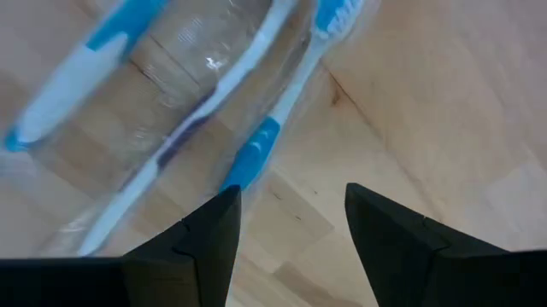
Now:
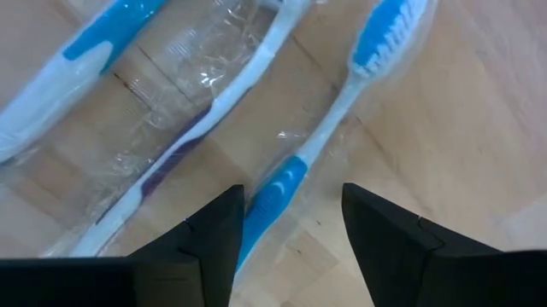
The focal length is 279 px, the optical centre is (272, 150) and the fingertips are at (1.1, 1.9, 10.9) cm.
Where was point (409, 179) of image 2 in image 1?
[397, 152]
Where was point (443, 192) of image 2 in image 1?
[429, 164]
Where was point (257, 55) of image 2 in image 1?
[256, 40]
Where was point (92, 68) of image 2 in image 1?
[112, 57]
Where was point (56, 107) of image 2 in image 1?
[82, 92]
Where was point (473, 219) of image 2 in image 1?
[457, 189]
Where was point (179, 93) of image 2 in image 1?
[188, 76]
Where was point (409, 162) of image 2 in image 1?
[397, 136]
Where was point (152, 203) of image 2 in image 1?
[167, 173]
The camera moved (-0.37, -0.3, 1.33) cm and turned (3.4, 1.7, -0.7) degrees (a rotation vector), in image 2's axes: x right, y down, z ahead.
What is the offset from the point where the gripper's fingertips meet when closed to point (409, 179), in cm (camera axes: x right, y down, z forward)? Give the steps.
In image 1: (397, 152)
Lens distortion: small
Without the rotation = (397, 152) rotated by (-3.4, -1.7, 0.7) degrees = (387, 170)
Disparity in x = 387 - 409 = -22 px
Pixels from centre = 387 - 272 = 115 px
Depth = (focal length * move right - pixels from centre * move ahead) / disparity = (279 * (-0.37) - 115 * 1.33) / (-22) = (-103.23 - 152.95) / (-22) = -256.18 / (-22) = 11.6 cm
Right of the camera = (x - centre x) * depth / focal length = (409 - 272) * 11.6 / 279 = 5.7 cm
Down from the camera = (y - centre y) * depth / focal length = (179 - 150) * 11.6 / 279 = 1.2 cm
Offset = (right, down, depth) - fingertips = (5.7, 1.2, 11.6) - (1.1, 1.9, 10.9) = (4.6, -0.7, 0.7) cm
Would closing now pinch that exact spot? maybe
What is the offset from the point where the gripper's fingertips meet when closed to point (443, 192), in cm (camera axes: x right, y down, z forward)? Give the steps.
In image 1: (429, 164)
Lens distortion: small
Without the rotation = (429, 164) rotated by (-3.4, -1.7, 0.7) degrees = (419, 182)
Disparity in x = 419 - 443 = -24 px
Pixels from centre = 419 - 272 = 147 px
Depth = (focal length * move right - pixels from centre * move ahead) / disparity = (279 * (-0.37) - 147 * 1.33) / (-24) = (-103.23 - 195.51) / (-24) = -298.74 / (-24) = 12.4 cm
Right of the camera = (x - centre x) * depth / focal length = (443 - 272) * 12.4 / 279 = 7.6 cm
Down from the camera = (y - centre y) * depth / focal length = (192 - 150) * 12.4 / 279 = 1.9 cm
Offset = (right, down, depth) - fingertips = (7.6, 1.9, 12.4) - (1.1, 1.9, 10.9) = (6.5, 0.0, 1.5) cm
Would closing now pinch that exact spot? no
